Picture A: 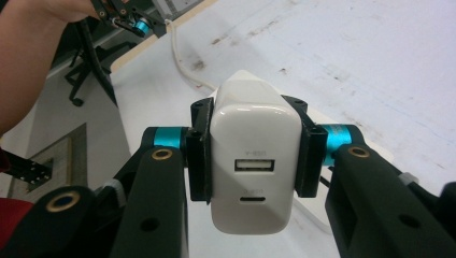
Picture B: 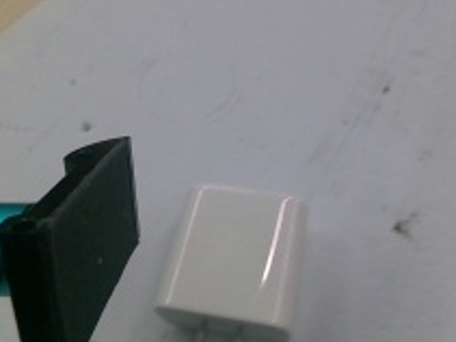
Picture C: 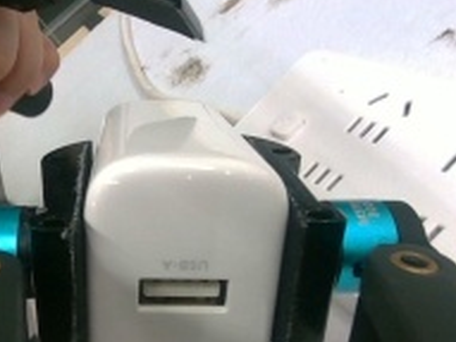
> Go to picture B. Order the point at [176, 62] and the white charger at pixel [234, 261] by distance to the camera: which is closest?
the white charger at pixel [234, 261]
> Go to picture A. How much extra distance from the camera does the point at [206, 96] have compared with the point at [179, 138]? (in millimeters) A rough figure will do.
276 millimeters
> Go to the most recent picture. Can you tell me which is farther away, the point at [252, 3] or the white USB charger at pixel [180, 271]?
the point at [252, 3]
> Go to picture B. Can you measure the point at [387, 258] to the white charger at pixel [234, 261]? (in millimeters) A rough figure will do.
65 millimeters
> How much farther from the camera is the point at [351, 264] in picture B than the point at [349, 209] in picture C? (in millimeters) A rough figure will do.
87 millimeters
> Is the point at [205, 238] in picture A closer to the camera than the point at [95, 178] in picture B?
no
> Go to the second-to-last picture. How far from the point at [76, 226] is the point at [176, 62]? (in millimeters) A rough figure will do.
187 millimeters
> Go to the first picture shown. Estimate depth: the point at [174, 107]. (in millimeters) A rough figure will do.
380 millimeters
